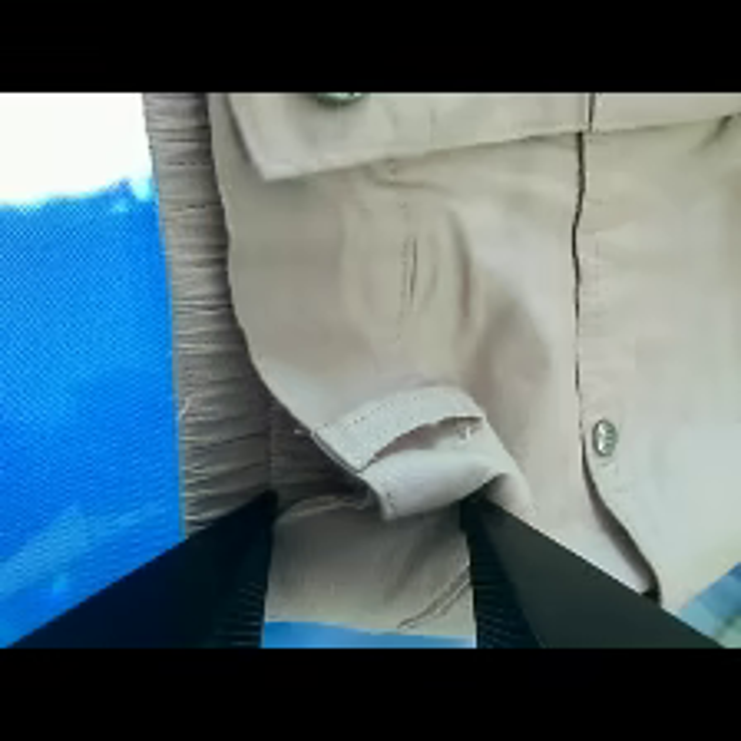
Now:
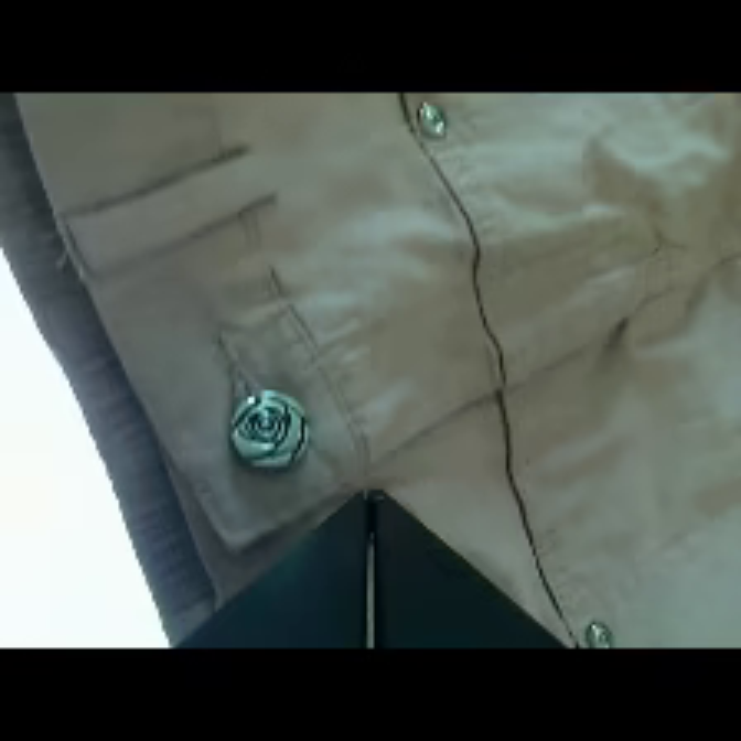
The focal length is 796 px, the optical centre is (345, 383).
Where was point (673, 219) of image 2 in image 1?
out of view
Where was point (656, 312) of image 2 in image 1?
out of view
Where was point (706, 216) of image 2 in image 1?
out of view
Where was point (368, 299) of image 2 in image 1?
out of view
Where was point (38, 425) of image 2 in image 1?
out of view
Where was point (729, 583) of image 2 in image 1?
out of view
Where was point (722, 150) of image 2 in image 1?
out of view
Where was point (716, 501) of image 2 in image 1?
out of view
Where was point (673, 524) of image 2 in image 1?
out of view
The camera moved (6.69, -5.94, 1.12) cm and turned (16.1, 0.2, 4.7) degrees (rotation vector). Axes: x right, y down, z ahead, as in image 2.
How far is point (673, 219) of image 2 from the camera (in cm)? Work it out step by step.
In image 1: out of view, so can't triangulate
Depth by eye ~ 26.2 cm
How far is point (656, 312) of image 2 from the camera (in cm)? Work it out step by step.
In image 1: out of view, so can't triangulate
Depth by eye ~ 26.3 cm
